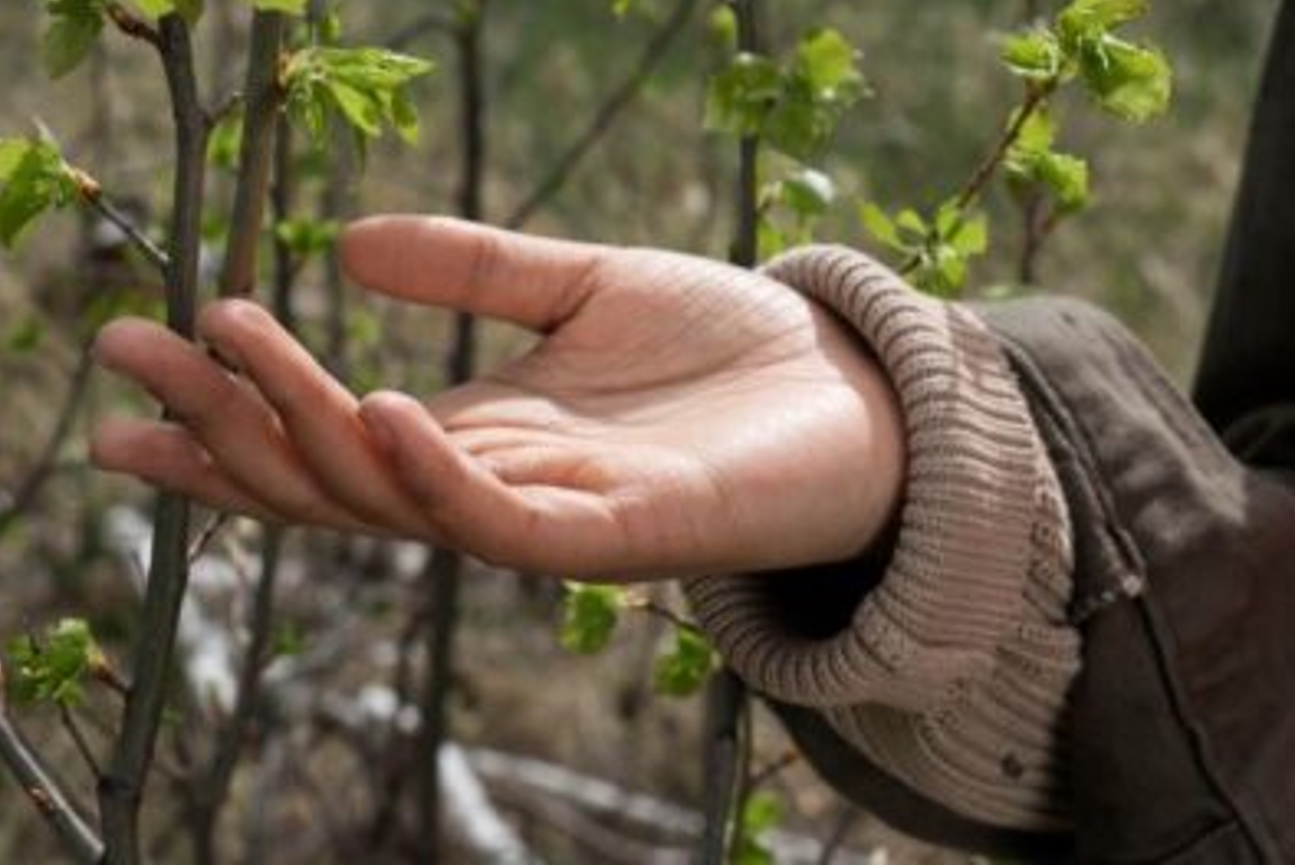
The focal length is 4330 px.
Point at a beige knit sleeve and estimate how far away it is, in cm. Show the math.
Pixel: (944, 577)
Edge pixels: (892, 274), (951, 807)
Size in pixels = sqrt((951 - 892)^2 + (807 - 274)^2) = 536 px
True size: about 11.0 cm
Distance from the camera = focal length * true size / size in pixels = 4330 * 11.0 / 536 = 88.9 cm
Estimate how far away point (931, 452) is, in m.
0.873
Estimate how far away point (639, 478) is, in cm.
81.7
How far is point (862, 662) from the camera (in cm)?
87.1
